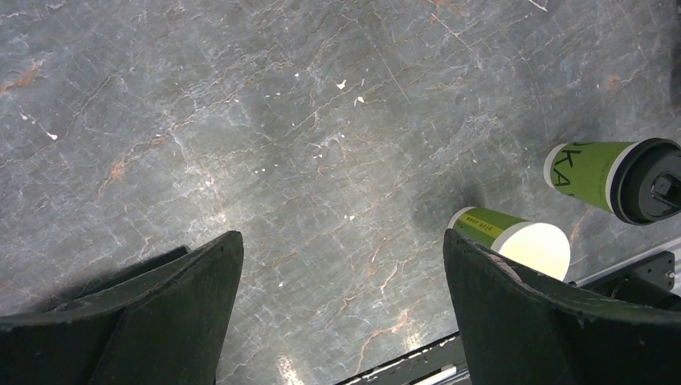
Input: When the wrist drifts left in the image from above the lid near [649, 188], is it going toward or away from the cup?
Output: Toward.
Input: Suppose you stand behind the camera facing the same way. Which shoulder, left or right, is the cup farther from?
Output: Left.
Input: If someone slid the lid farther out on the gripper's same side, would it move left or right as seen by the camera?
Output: Right.
